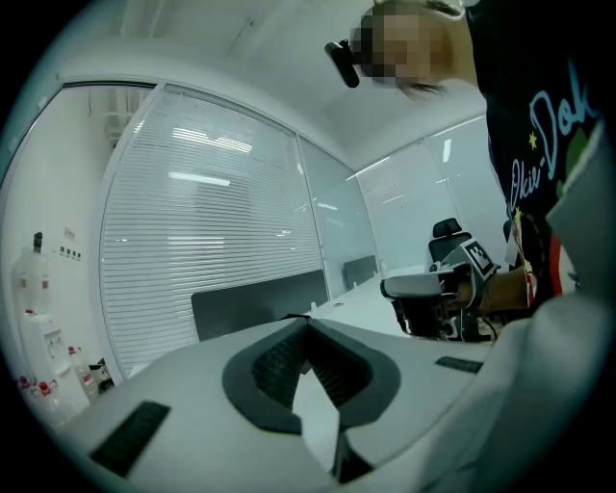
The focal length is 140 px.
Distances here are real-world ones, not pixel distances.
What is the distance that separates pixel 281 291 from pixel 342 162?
1.894m

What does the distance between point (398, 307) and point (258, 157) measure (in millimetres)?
1095

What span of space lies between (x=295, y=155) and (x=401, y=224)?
1.552 m

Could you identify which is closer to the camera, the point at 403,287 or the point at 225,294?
the point at 403,287

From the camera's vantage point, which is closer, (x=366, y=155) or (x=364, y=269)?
(x=364, y=269)

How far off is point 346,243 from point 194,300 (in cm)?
125.8

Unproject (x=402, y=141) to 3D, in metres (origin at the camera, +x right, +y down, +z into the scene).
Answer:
(1.323, -1.417, 1.532)

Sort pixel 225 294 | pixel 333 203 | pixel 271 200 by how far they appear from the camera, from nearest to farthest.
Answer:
pixel 225 294, pixel 271 200, pixel 333 203

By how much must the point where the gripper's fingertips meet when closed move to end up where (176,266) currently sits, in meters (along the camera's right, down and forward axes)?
(-0.522, 0.035, 0.350)

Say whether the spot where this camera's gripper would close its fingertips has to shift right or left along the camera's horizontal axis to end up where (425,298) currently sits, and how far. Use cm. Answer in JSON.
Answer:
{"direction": "right", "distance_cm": 15.1}

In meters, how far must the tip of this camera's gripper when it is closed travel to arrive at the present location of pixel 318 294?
0.859

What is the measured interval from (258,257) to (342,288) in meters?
0.765

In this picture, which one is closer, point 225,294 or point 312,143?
point 225,294

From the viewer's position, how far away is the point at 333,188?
1.472 metres

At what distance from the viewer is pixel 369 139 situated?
184.0 centimetres

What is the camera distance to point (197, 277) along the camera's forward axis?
1.669ft

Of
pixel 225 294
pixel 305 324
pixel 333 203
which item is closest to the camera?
pixel 305 324

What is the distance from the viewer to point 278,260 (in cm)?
82.0

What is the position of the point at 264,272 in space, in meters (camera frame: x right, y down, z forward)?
(-0.221, 0.152, 0.737)

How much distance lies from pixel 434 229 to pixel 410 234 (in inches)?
12.04

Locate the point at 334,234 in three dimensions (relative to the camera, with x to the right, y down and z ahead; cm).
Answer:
(24.7, -8.4, 126.4)

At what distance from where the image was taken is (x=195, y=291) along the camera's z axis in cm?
48.9

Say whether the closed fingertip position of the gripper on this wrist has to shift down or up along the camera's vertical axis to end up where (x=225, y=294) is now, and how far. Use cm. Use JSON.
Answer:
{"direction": "down", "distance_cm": 15.7}

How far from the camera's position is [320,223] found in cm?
115.7

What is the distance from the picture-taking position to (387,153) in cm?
170.3

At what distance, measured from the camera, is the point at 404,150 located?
5.186 ft

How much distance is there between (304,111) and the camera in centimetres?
155.3
